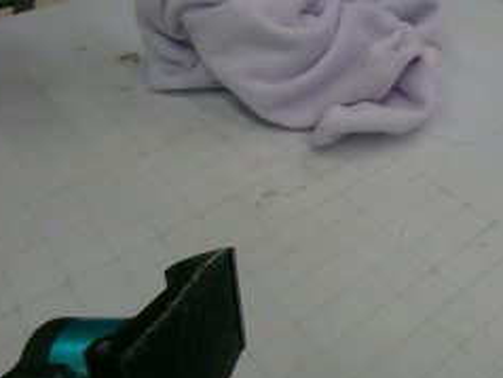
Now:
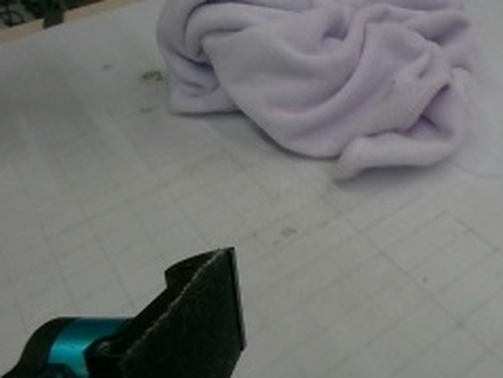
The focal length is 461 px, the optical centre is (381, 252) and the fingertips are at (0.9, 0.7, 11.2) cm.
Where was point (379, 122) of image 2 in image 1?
[355, 92]
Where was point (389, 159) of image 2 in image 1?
[365, 125]
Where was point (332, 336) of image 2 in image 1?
[314, 283]
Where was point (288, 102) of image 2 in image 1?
[268, 74]
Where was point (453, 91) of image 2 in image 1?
[424, 64]
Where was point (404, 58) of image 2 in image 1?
[378, 34]
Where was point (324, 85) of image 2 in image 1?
[302, 57]
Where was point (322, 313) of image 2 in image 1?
[304, 263]
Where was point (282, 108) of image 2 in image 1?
[261, 80]
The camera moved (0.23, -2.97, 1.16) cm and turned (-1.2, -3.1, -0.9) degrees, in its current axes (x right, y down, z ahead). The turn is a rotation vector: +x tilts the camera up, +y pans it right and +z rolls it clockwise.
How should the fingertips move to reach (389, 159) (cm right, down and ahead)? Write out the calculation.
Same point in image 1: (365, 125)
Lens distortion: small
Without the rotation = (365, 125) rotated by (1.2, 3.1, 0.9) degrees = (392, 115)
Parallax in y = 115 - 159 = -44 px
Pixels from centre = 115 - 252 = -137 px
Depth = (focal length * move down - pixels from centre * move ahead) / parallax = (461 * (-2.97) - (-137) * 1.16) / (-44) = (-1369.17 - (-158.92)) / (-44) = -1210.25 / (-44) = 27.5 cm
Right of the camera = (x - centre x) * depth / focal length = (389 - 381) * 27.5 / 461 = 0.5 cm
Down from the camera = (y - centre y) * depth / focal length = (159 - 252) * 27.5 / 461 = -5.5 cm
Offset = (right, down, depth) - fingertips = (0.5, -5.5, 27.5) - (0.9, 0.7, 11.2) = (-0.4, -6.2, 16.3) cm
Between the fingers? no
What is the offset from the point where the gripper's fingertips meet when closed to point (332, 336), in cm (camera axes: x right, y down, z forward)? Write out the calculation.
Same point in image 1: (314, 283)
Lens distortion: small
Without the rotation = (314, 283) rotated by (1.2, 3.1, 0.9) degrees = (339, 272)
Parallax in y = 272 - 336 = -64 px
Pixels from centre = 272 - 252 = 20 px
Depth = (focal length * move down - pixels from centre * move ahead) / parallax = (461 * (-2.97) - 20 * 1.16) / (-64) = (-1369.17 - 23.2) / (-64) = -1392.37 / (-64) = 21.8 cm
Right of the camera = (x - centre x) * depth / focal length = (332 - 381) * 21.8 / 461 = -2.3 cm
Down from the camera = (y - centre y) * depth / focal length = (336 - 252) * 21.8 / 461 = 4.0 cm
Offset = (right, down, depth) - fingertips = (-2.3, 4.0, 21.8) - (0.9, 0.7, 11.2) = (-3.2, 3.3, 10.6) cm
Between the fingers? no
